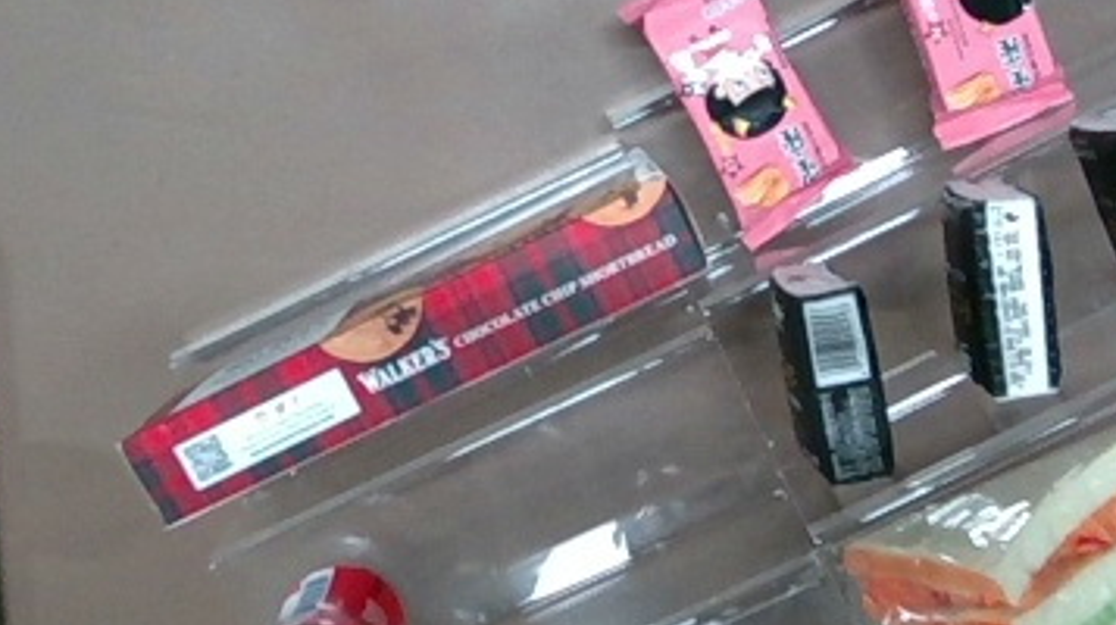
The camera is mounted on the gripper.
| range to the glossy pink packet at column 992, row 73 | 19.5 inches. |
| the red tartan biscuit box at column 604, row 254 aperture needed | 1.6 inches. |
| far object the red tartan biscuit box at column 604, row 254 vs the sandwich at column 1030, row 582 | The red tartan biscuit box. |
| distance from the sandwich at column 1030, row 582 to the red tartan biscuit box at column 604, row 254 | 7.5 inches. |
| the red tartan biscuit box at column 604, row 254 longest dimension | 9.3 inches. |
